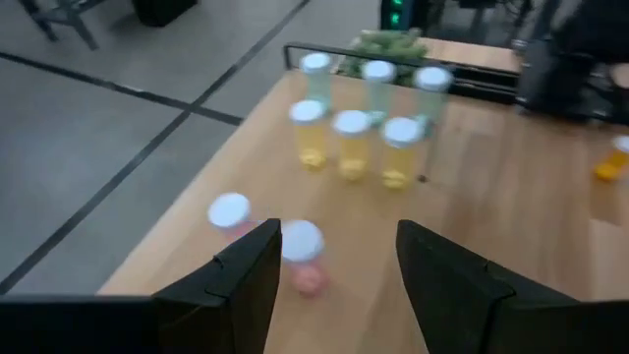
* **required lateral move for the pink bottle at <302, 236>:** left
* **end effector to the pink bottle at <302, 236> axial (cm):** 7
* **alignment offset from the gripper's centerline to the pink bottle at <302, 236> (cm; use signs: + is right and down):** [-2, 4]
